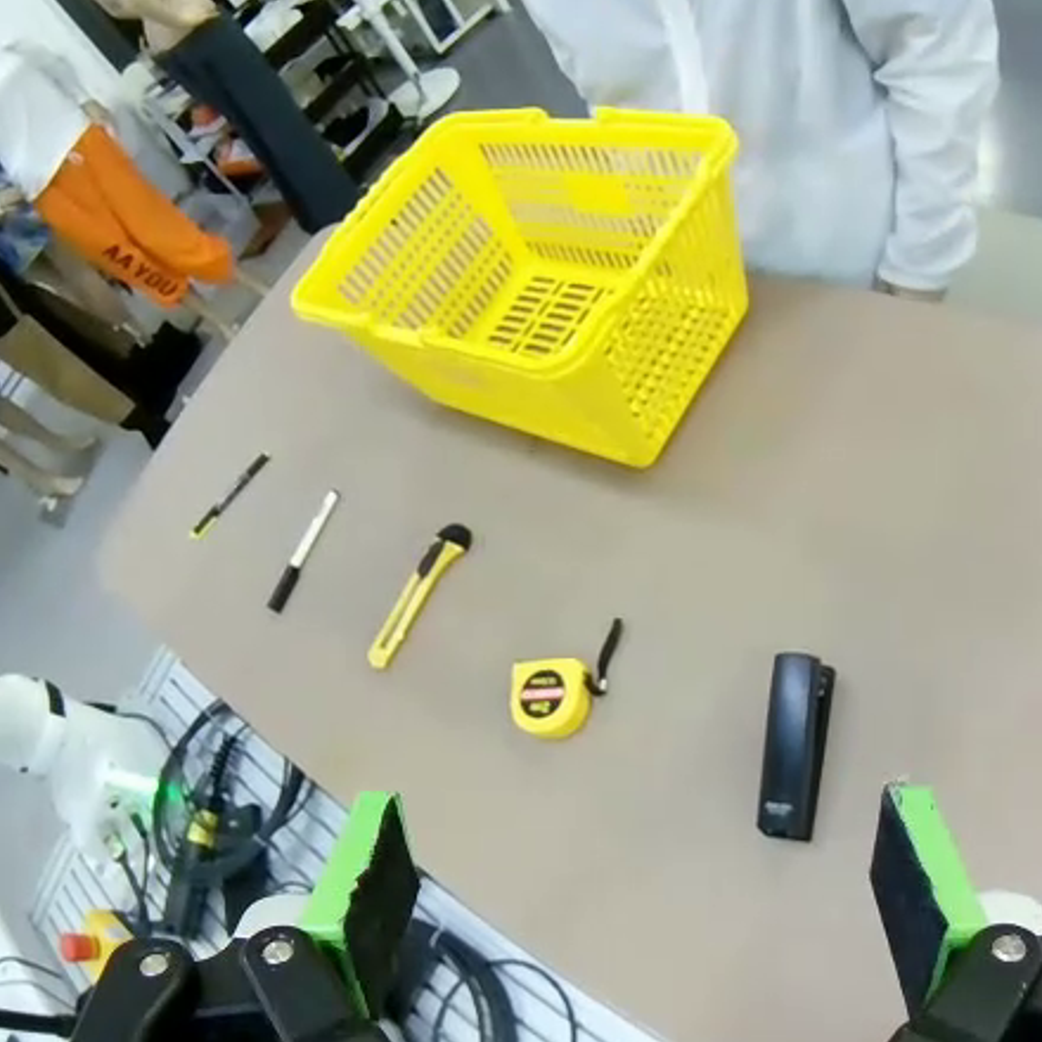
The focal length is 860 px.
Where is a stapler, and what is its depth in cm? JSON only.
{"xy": [801, 678], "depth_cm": 52.5}
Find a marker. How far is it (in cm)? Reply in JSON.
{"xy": [332, 500], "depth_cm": 84.3}
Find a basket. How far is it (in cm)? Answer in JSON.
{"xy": [536, 266], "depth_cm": 87.0}
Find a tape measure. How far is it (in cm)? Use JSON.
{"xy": [552, 690], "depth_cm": 62.3}
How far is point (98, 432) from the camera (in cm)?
307.4
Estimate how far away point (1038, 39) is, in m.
2.104
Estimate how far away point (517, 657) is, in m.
0.674
